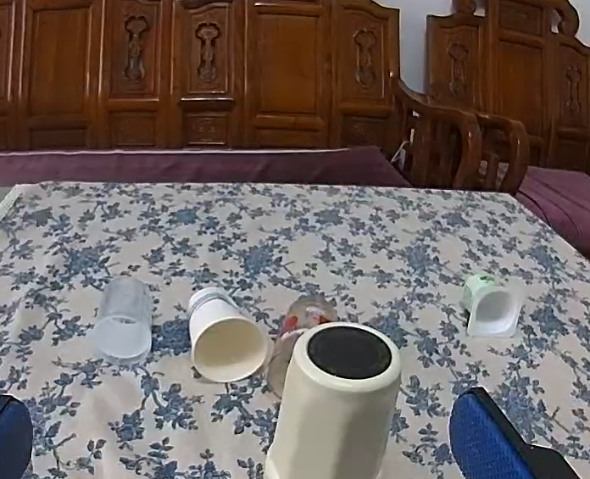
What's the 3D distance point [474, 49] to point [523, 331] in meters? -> 1.28 m or so.
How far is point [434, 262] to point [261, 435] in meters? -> Around 0.41 m.
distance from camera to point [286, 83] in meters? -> About 1.53 m.
